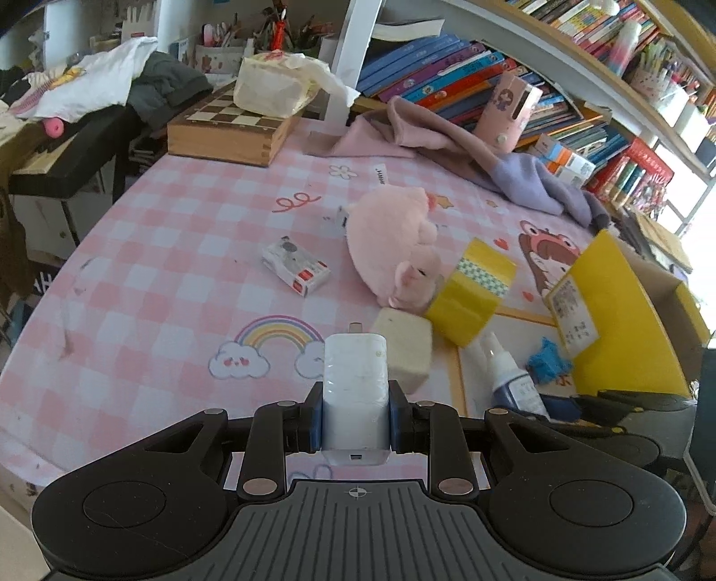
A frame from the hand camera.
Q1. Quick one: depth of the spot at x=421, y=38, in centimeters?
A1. 46.6 cm

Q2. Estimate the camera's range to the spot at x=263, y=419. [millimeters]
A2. 88 mm

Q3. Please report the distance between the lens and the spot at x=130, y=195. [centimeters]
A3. 29.7 cm

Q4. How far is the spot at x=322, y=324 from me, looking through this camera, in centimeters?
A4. 26.3 cm

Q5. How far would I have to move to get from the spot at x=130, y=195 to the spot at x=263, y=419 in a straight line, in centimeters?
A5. 35.1 cm

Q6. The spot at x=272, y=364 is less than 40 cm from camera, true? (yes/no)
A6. Yes

